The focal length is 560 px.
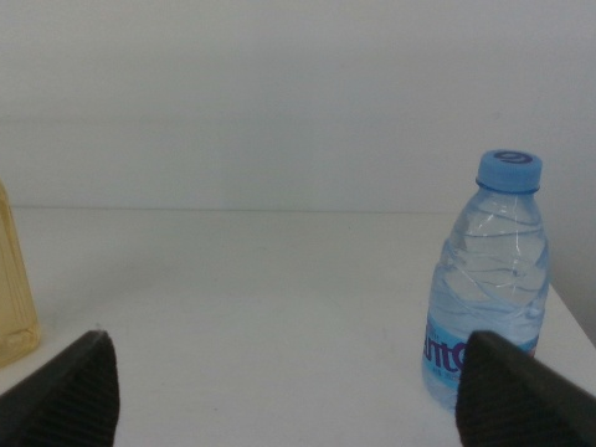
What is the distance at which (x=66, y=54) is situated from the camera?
579mm

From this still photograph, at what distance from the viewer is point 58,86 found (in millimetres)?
595

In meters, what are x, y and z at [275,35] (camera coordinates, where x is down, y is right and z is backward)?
(-0.189, -0.023, -0.566)

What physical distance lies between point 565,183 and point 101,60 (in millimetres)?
513

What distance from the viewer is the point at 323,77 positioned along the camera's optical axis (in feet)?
1.915

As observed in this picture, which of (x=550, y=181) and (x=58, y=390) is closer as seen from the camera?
(x=58, y=390)

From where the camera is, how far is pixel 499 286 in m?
0.312

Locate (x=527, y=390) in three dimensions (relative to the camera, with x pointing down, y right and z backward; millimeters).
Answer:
(27, 37, -95)

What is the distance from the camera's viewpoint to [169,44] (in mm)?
572

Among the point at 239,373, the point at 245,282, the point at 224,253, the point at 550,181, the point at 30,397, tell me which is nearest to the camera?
the point at 30,397

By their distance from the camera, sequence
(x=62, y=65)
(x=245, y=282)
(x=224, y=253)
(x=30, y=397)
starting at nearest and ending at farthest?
(x=30, y=397) → (x=245, y=282) → (x=224, y=253) → (x=62, y=65)

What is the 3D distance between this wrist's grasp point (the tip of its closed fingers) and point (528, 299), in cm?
23.4

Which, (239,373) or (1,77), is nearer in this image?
(239,373)

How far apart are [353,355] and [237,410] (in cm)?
9.8

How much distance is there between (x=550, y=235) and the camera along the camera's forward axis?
658mm

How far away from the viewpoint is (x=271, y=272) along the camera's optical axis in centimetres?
51.9

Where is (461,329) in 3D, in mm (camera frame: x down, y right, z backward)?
(60, 92, -327)

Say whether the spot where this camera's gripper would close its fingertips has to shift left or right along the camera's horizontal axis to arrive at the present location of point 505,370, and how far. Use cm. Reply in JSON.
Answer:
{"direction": "right", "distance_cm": 3.7}

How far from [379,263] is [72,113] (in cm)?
37.0

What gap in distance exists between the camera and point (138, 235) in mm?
581

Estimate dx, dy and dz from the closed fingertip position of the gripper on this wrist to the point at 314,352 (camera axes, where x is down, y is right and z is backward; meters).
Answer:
(0.063, 0.014, -0.296)

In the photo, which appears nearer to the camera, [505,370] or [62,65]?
[505,370]

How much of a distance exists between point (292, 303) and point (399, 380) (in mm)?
116

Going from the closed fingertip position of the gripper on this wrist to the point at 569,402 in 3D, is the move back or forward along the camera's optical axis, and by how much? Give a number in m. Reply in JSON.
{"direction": "back", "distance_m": 0.030}

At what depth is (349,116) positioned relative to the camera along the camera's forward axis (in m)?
0.603

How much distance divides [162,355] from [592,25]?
0.498 metres

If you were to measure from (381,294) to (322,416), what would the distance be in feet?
0.513
